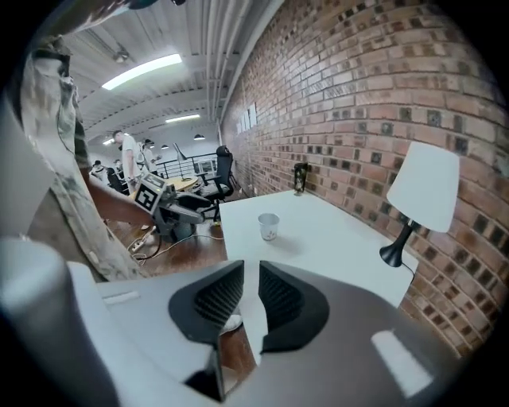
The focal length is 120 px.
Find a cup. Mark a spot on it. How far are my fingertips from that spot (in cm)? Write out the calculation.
Where the fingertips would meet: at (246, 260), depth ≈ 10.7 cm
Cup: at (270, 226), depth ≈ 39.1 cm
Forward = object depth - fingertip depth = 39.1 - 10.7 = 28.4 cm
Right of the fingertips ≈ 6.0 cm
Down from the fingertips ≈ 2.4 cm
Total distance = √(forward² + right² + down²) = √(28.4² + 6.0² + 2.4²) = 29.1 cm
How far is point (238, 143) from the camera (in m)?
2.372
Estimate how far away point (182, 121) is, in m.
3.533
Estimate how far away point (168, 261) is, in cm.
122.9
